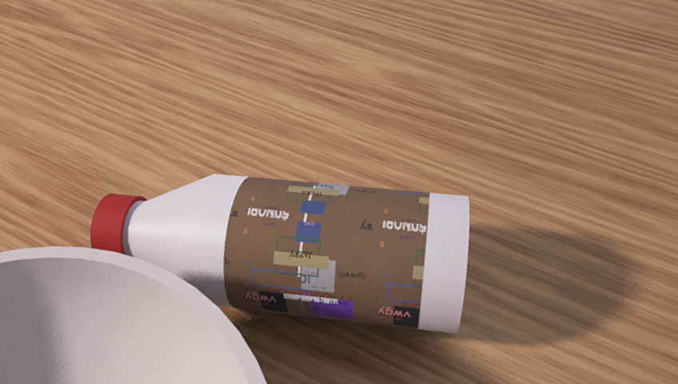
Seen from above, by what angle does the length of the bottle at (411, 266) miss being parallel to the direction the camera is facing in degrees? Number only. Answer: 78
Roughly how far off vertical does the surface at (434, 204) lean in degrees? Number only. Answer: 72
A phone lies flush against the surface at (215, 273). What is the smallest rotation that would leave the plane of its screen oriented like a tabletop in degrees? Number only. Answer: 62
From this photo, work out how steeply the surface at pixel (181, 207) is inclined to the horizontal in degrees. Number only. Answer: 27
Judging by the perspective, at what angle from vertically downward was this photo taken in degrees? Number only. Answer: 41
